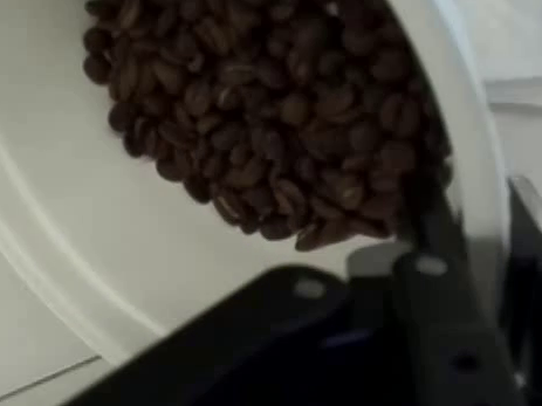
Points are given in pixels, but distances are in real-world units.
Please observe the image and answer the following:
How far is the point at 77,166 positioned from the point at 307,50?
7.7 centimetres

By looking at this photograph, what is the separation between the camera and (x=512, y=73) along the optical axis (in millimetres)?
200

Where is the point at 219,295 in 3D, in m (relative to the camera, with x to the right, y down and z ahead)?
(-0.014, 0.025, 0.233)

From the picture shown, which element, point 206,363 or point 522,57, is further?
point 522,57

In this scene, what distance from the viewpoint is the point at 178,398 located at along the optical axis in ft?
0.327

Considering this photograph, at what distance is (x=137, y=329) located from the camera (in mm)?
230

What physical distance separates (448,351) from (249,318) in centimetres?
2.7

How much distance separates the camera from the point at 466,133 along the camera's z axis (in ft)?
0.455

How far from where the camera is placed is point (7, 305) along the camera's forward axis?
297mm

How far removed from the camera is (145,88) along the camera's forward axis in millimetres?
218

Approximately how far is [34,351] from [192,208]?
105 mm

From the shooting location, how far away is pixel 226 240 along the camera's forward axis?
23.6 cm

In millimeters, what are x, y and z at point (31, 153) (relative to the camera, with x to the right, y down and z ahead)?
(-63, -13, 229)

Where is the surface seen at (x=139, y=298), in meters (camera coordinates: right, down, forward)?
(-0.035, 0.025, 0.234)

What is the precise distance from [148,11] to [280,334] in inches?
4.76

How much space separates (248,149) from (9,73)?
6.4cm

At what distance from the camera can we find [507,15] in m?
0.193

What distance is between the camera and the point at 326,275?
0.123 meters

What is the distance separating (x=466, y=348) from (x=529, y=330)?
33 mm
